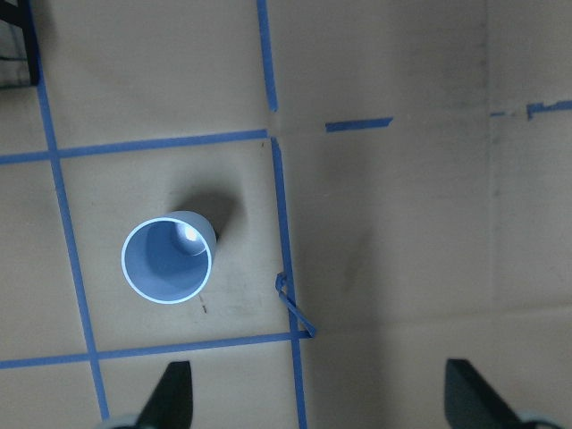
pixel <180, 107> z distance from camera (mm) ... 439
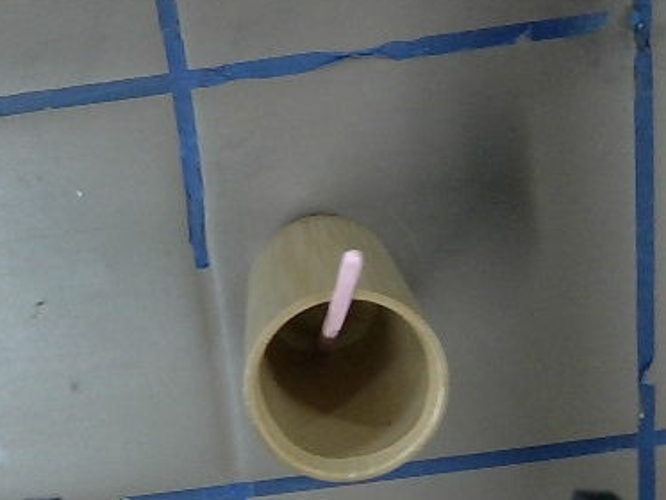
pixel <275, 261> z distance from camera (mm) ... 392
